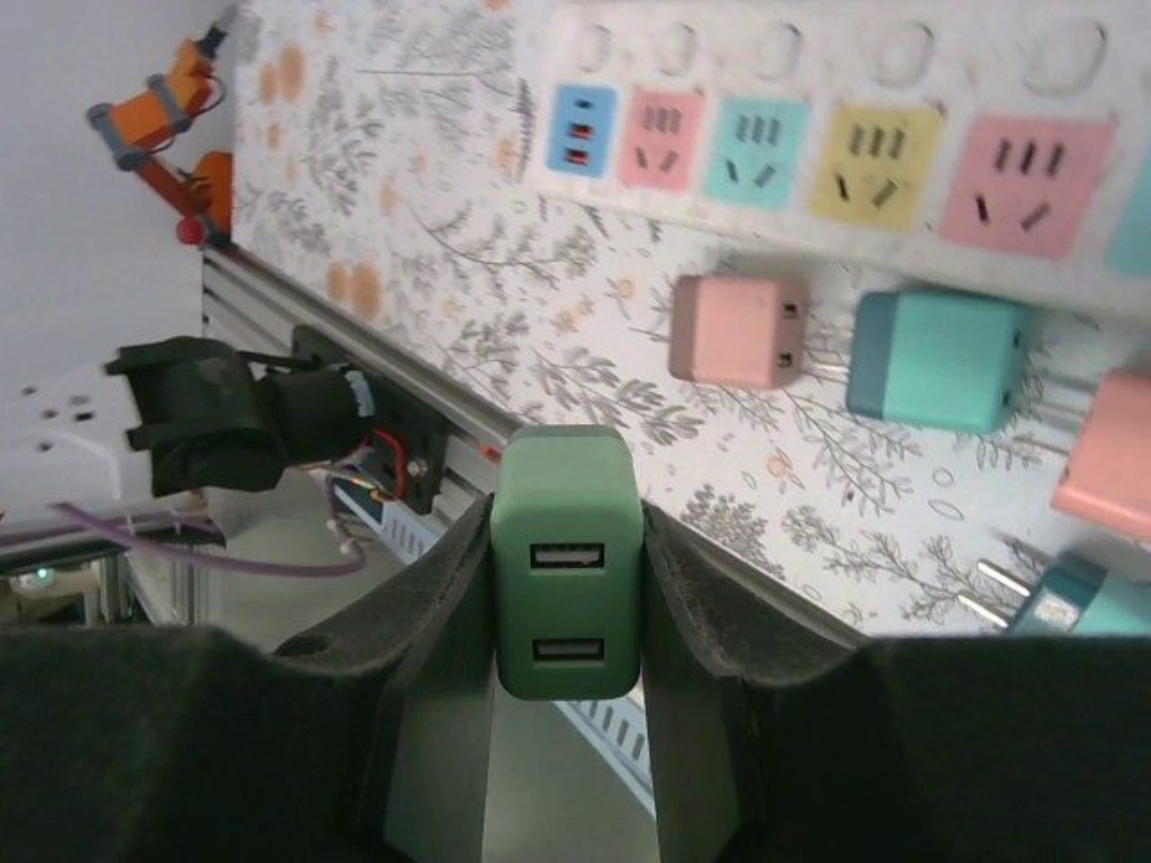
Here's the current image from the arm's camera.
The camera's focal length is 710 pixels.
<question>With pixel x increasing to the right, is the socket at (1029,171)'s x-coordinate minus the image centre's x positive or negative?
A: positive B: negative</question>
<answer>A</answer>
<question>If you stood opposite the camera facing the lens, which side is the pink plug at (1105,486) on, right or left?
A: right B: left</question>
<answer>B</answer>
